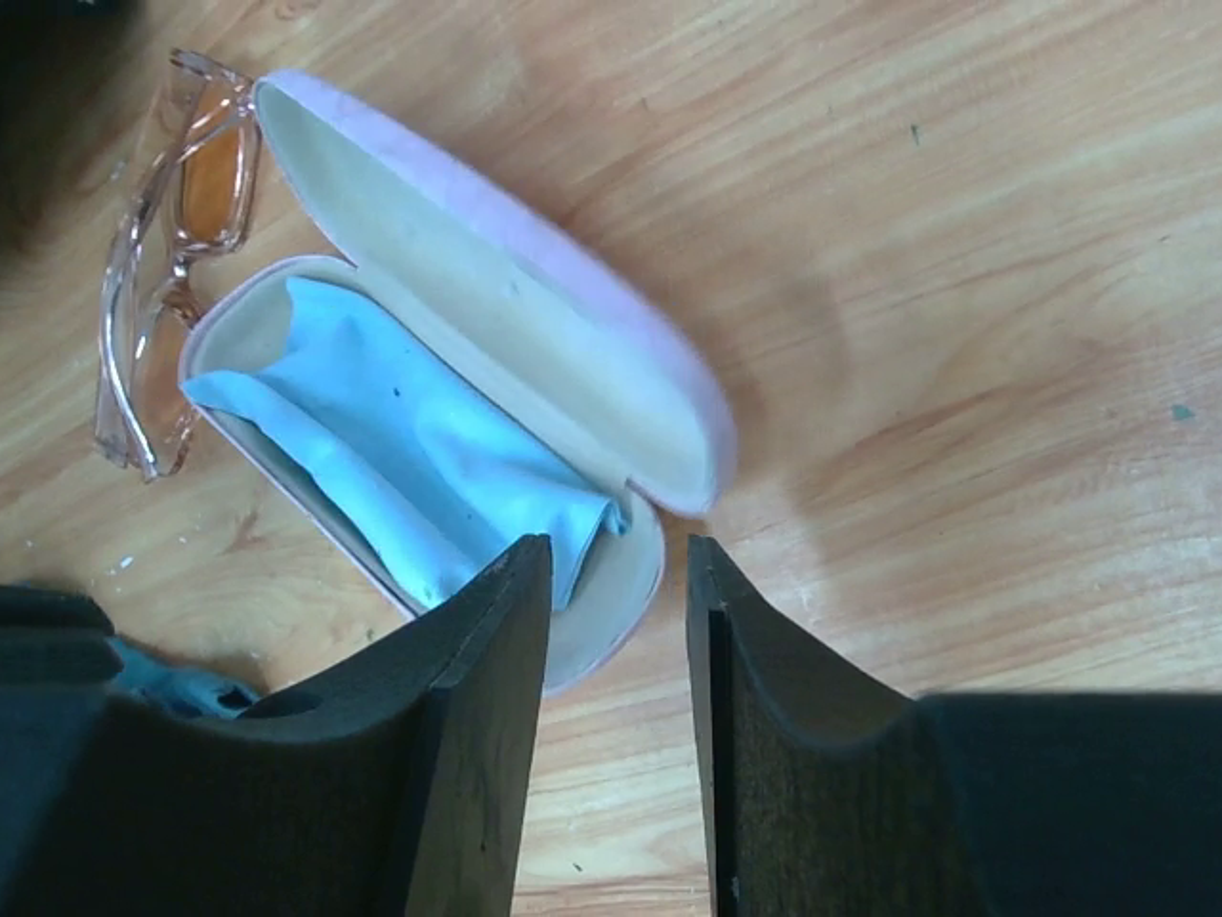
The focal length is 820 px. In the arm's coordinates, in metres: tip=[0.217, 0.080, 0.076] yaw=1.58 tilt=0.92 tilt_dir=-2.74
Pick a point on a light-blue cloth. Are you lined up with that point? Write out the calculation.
Light-blue cloth: pixel (445, 482)
Going straight down, the gripper lands at: (744, 522)
Gap right in the picture ≈ -0.078 m
Gap up in the picture ≈ 0.009 m
Picture right, in the arm's axes = (cos(yaw), sin(yaw)) = (cos(1.58), sin(1.58)) = (-0.009, 1.000)
Picture up, in the arm's axes = (-sin(yaw), cos(yaw)) = (-1.000, -0.009)
Move = gap right * picture right + gap up * picture up = -0.078 * (-0.009, 1.000) + 0.009 * (-1.000, -0.009) = (-0.008, -0.078) m
Target = tip + move = (0.217, 0.080) + (-0.008, -0.078) = (0.209, 0.002) m
Length of the move = sqrt((-0.008)^2 + (-0.078)^2) = 0.078 m
Lined up (within 0.02 m)? 0.078 >= 0.02, so no
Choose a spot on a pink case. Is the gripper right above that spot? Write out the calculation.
Pink case: pixel (468, 266)
Going straight down, the gripper lands at: (744, 522)
Gap right in the picture ≈ -0.068 m
Gap up in the picture ≈ 0.066 m
Picture right, in the arm's axes = (cos(yaw), sin(yaw)) = (cos(1.58), sin(1.58)) = (-0.009, 1.000)
Picture up, in the arm's axes = (-sin(yaw), cos(yaw)) = (-1.000, -0.009)
Move = gap right * picture right + gap up * picture up = -0.068 * (-0.009, 1.000) + 0.066 * (-1.000, -0.009) = (-0.065, -0.069) m
Target = tip + move = (0.217, 0.080) + (-0.065, -0.069) = (0.152, 0.011) m
Length of the move = sqrt((-0.065)^2 + (-0.069)^2) = 0.095 m
Lined up (within 0.02 m)? 0.095 >= 0.02, so no
